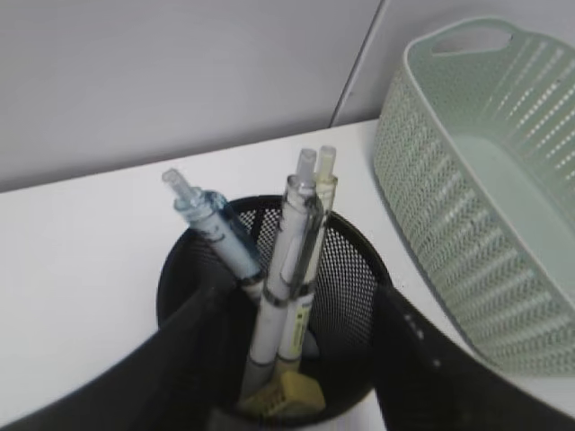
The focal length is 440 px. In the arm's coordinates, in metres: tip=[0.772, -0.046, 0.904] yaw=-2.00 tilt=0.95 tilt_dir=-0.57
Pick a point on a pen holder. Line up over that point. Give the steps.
Pen holder: at (351, 269)
Where the gripper would land: (254, 385)
Offset right in the picture ≈ 0.033 m
Offset up in the picture ≈ 0.039 m
Picture right, in the arm's axes = (cos(yaw), sin(yaw)) = (cos(-2.00), sin(-2.00)) = (-0.416, -0.909)
Picture up, in the arm's axes = (-sin(yaw), cos(yaw)) = (0.909, -0.416)
Move = offset right * picture right + offset up * picture up = 0.033 * (-0.416, -0.909) + 0.039 * (0.909, -0.416) = (0.022, -0.046) m
Goal = tip + move = (0.772, -0.046) + (0.022, -0.046) = (0.794, -0.092) m
Length of the move = sqrt(0.022^2 + (-0.046)^2) = 0.051 m
Lined up before the move (within 0.02 m)? 0.051 >= 0.02, so no
